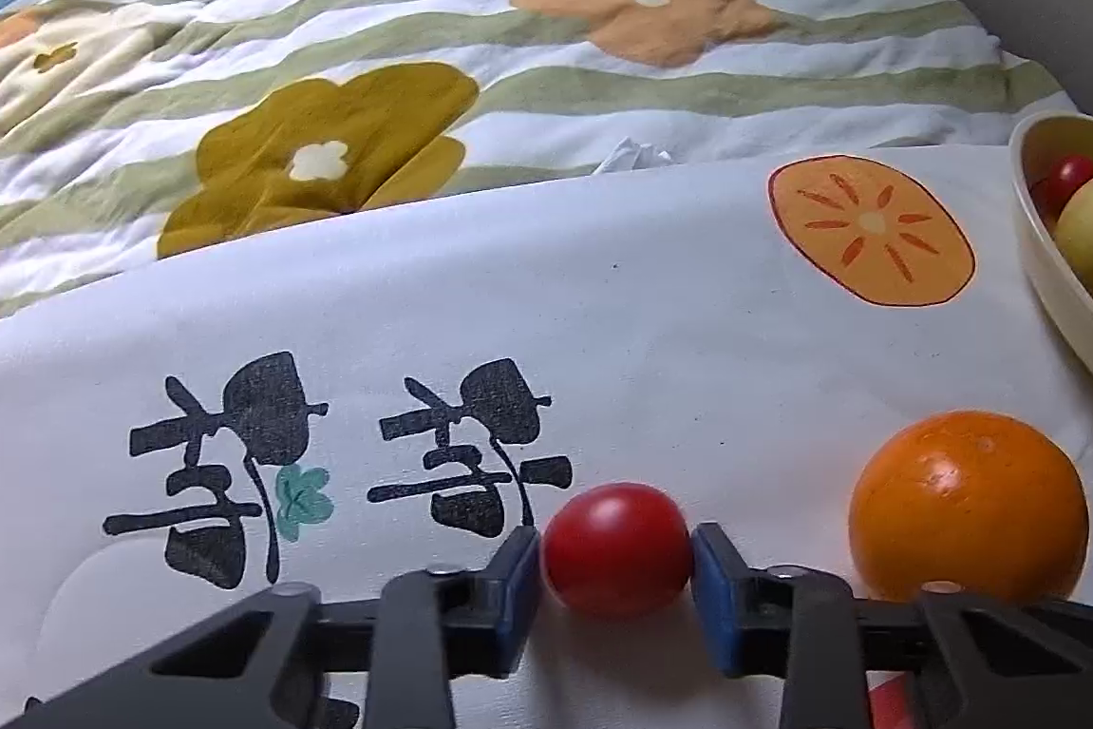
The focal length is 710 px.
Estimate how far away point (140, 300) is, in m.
0.195
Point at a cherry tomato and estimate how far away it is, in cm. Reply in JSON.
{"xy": [617, 558], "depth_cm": 13.9}
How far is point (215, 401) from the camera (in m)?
0.179
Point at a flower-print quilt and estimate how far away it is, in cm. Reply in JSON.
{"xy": [343, 52], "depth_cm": 59.0}
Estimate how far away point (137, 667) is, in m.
0.067
